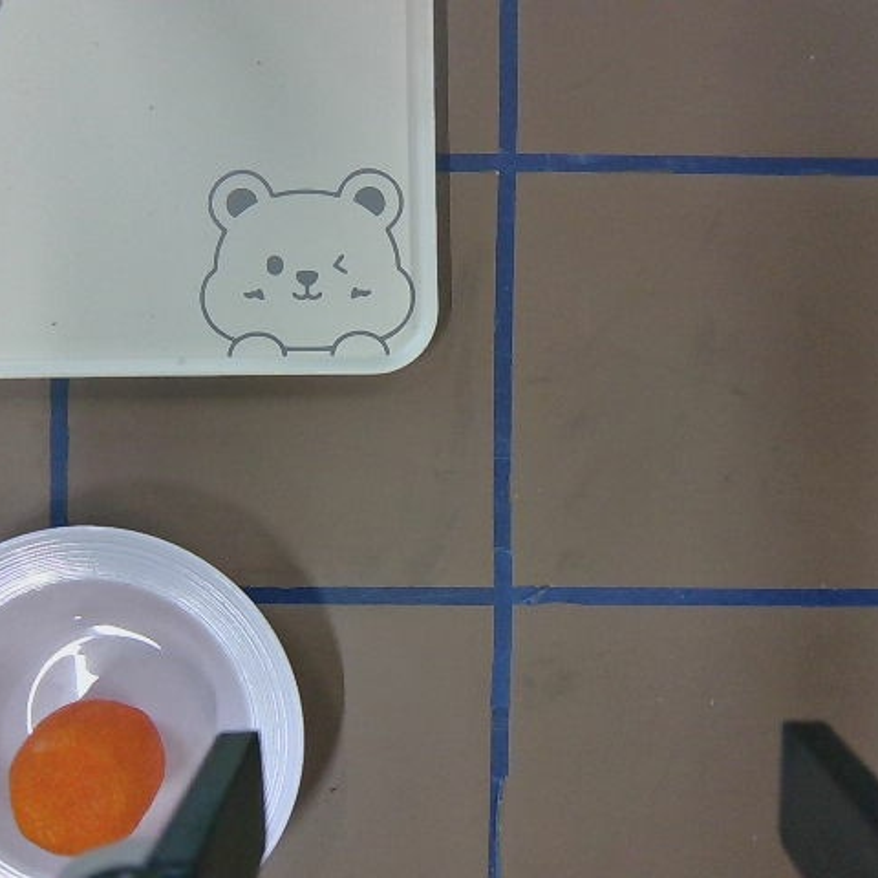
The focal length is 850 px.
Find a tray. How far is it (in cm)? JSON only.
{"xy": [123, 187], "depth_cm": 46.3}
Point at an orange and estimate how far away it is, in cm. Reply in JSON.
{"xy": [90, 767], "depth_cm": 41.0}
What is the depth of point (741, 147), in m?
0.468
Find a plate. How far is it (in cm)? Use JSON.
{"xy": [57, 617], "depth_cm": 45.7}
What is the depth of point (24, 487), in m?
0.472
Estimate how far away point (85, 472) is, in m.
0.472
